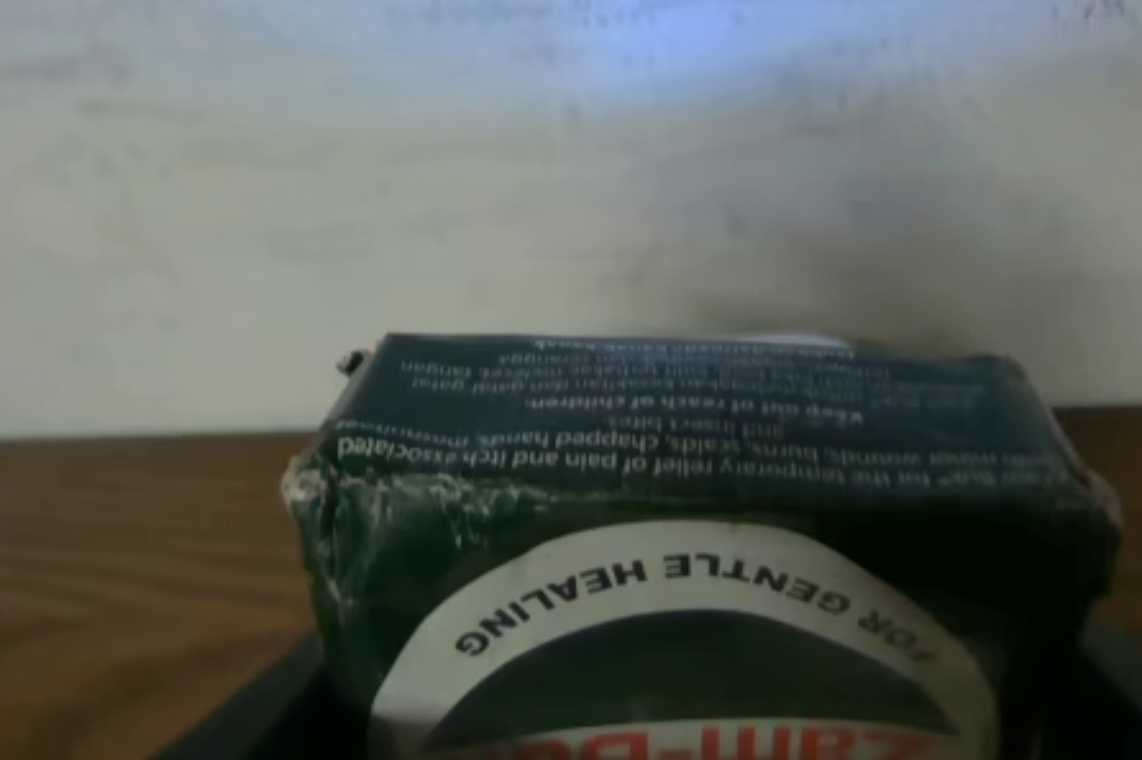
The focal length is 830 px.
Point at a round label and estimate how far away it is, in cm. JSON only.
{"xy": [677, 656], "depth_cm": 6.7}
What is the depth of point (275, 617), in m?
0.249
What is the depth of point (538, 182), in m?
0.198
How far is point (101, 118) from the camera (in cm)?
19.2
